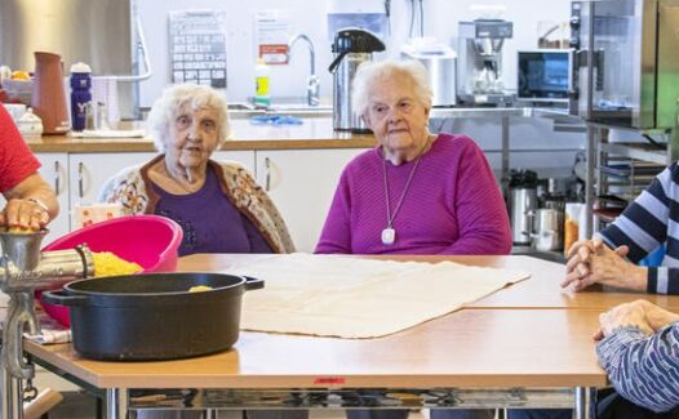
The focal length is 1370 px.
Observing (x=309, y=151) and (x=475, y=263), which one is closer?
(x=475, y=263)

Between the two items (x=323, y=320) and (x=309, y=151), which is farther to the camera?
(x=309, y=151)

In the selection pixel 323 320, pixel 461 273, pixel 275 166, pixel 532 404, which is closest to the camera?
pixel 532 404

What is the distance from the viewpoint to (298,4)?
25.1 feet

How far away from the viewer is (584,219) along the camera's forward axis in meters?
6.24

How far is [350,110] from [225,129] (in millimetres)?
1335

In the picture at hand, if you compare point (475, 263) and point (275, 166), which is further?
point (275, 166)

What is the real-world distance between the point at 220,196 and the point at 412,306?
3.38ft

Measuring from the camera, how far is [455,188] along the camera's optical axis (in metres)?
3.48

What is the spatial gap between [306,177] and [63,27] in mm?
2957

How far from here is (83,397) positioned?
474 cm

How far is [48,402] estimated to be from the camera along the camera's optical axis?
9.49ft

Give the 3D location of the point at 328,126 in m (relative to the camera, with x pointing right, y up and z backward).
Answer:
(-0.04, 0.32, -5.27)

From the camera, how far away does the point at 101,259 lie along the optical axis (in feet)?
8.44

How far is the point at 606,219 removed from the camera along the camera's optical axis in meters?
5.82

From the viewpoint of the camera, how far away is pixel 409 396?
209 centimetres

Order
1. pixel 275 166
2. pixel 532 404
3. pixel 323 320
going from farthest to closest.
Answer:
pixel 275 166, pixel 323 320, pixel 532 404

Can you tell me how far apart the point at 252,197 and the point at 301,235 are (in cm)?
114

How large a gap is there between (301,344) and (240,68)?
5470mm

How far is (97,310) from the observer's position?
2139 mm

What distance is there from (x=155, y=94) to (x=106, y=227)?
4.65 m

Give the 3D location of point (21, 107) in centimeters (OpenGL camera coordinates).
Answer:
(-111, 35, -480)

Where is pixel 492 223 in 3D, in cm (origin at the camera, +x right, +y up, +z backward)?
(38, -4, -342)
